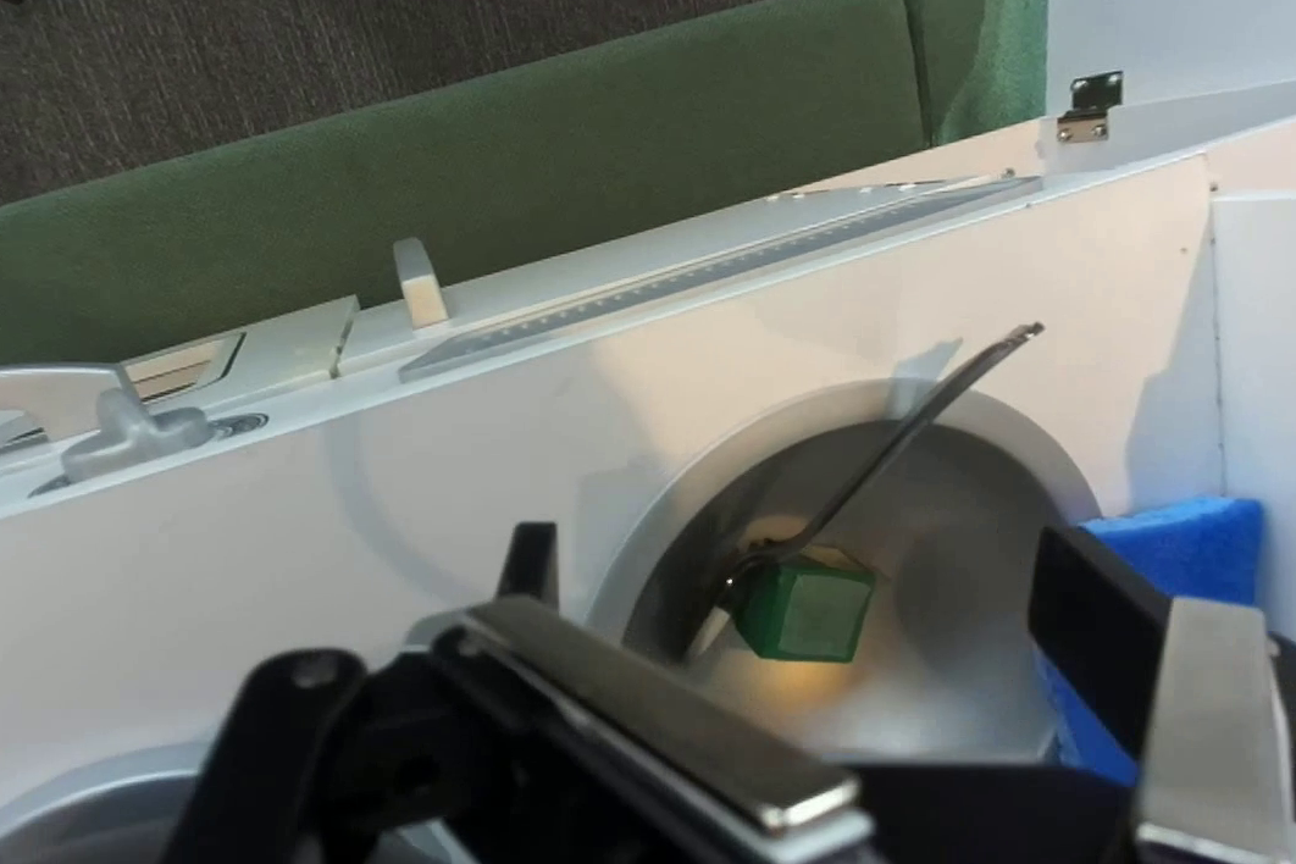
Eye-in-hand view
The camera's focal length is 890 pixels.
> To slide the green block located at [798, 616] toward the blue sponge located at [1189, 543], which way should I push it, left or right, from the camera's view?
right
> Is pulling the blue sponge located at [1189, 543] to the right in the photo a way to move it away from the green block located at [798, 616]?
yes
